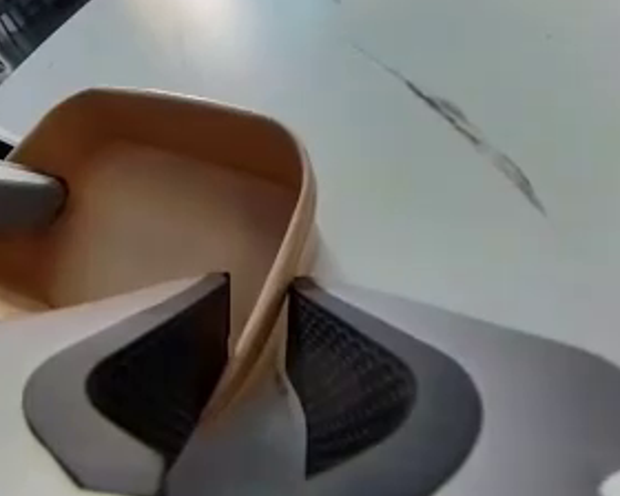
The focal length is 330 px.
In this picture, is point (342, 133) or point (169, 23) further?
point (169, 23)

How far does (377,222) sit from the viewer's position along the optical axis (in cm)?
14.8

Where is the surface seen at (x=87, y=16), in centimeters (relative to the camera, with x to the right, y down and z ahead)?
(-30.4, -29.1, 31.3)

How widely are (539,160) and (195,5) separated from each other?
1.037 feet

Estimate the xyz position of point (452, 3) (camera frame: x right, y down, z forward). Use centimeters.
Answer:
(10.8, -15.9, 18.4)

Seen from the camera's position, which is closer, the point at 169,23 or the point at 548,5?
the point at 548,5

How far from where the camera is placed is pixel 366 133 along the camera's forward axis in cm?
16.4

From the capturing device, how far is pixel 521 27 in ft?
0.541

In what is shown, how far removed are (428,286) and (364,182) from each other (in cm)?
5.4

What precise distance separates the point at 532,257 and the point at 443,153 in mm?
60

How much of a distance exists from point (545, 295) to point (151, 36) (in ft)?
1.135

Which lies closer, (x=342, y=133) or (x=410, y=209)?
(x=410, y=209)

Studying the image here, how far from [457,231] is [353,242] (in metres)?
0.043

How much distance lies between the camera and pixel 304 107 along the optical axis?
178 mm

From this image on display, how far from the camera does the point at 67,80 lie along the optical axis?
0.254 m

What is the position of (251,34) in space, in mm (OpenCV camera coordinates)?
(-43, -160, 215)

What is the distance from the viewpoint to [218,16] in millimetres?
235

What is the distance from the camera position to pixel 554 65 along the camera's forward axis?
15.2 cm

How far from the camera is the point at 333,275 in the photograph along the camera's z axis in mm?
144

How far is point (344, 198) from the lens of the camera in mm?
155

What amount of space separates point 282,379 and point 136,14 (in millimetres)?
382

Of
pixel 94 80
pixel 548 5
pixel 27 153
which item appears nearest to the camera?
pixel 27 153

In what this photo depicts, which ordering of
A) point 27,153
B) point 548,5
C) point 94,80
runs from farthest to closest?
1. point 94,80
2. point 548,5
3. point 27,153
